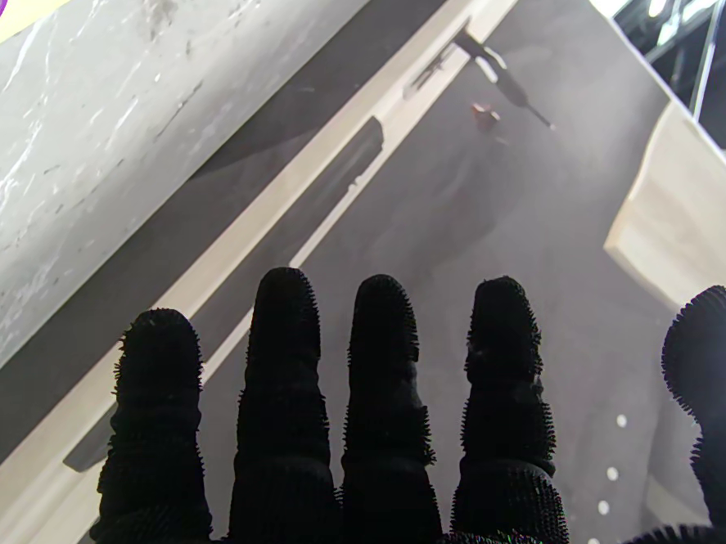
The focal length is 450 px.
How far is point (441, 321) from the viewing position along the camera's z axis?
66.4 centimetres

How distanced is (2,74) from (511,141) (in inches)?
29.46

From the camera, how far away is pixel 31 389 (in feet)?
1.461

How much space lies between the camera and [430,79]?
783 mm

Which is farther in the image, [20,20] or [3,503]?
[3,503]

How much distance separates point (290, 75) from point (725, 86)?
385.9 centimetres

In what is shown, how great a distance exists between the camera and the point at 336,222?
0.648 m

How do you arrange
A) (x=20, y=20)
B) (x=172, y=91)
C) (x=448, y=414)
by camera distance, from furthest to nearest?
(x=448, y=414)
(x=172, y=91)
(x=20, y=20)

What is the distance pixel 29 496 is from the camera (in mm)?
417

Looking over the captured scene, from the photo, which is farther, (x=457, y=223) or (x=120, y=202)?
(x=457, y=223)

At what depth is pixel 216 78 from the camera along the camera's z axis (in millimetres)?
450

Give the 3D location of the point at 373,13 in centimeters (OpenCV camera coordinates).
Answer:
(2.0, -44.3, 77.8)

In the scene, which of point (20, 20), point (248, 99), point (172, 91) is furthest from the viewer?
point (248, 99)

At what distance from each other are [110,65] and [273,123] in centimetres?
36.2

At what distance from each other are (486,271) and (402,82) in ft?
1.142

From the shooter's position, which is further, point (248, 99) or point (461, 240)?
point (461, 240)

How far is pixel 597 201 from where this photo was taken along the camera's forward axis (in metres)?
0.853

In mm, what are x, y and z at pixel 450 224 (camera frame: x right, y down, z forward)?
(142, -76, 717)

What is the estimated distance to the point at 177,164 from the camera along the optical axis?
50.8 centimetres

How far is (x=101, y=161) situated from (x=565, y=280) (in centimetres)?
70.0

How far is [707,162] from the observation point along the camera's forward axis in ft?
3.360

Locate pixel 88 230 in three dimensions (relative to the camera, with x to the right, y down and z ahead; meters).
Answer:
(-0.252, -0.038, 0.425)

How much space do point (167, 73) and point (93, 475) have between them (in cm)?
38.1
